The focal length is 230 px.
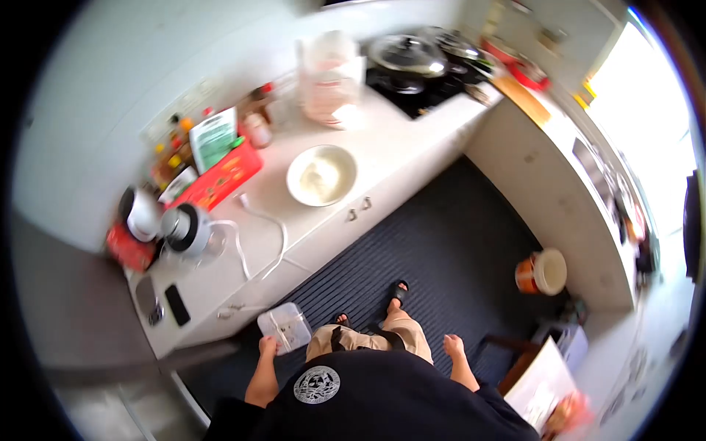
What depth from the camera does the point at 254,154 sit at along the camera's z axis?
2.427ft

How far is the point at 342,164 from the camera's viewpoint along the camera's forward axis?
70.2cm

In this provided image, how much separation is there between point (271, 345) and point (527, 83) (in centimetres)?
192.4

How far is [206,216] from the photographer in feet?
1.909

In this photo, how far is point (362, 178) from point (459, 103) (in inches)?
25.29

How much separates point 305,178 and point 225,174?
11.14 inches

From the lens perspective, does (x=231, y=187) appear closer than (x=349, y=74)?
No

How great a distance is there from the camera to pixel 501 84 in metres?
0.864

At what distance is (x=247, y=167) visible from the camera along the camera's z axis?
0.723 m

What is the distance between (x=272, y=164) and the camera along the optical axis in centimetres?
76.5

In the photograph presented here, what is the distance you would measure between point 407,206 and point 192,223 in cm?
125.9

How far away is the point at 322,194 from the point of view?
0.682 meters

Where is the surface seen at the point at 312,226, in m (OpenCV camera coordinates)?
(-0.140, 0.007, 0.711)

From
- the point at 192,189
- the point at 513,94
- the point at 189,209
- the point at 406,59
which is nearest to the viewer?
the point at 189,209

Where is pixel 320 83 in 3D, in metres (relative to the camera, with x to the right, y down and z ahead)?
(-0.109, -0.426, 0.581)

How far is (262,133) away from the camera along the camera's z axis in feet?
2.403

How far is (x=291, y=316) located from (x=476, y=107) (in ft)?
4.836

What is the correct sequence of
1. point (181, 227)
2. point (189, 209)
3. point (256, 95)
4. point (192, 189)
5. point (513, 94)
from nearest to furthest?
point (181, 227) < point (189, 209) < point (192, 189) < point (256, 95) < point (513, 94)

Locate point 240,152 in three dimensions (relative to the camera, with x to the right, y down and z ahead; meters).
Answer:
(-0.390, -0.244, 0.664)

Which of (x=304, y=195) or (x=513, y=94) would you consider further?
(x=513, y=94)

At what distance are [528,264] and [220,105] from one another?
1914 millimetres

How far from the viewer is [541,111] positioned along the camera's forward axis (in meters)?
0.805
